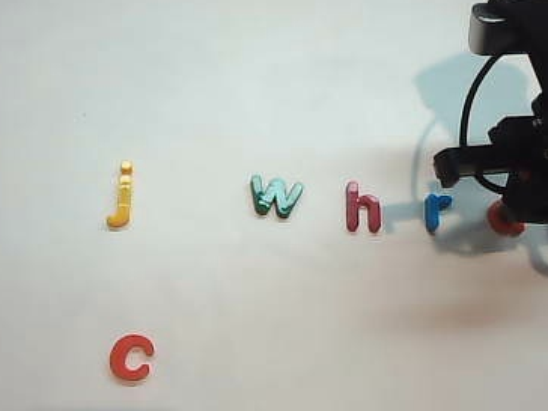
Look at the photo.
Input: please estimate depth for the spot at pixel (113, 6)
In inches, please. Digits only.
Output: 18.6
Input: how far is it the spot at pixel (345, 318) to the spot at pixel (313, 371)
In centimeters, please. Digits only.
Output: 3.6
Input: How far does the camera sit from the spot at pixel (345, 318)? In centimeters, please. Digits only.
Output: 39.8
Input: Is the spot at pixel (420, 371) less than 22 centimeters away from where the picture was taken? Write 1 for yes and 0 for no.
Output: 0
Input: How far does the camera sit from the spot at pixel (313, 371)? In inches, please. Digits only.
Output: 15.1
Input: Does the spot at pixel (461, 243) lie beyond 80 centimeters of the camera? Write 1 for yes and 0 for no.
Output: 0
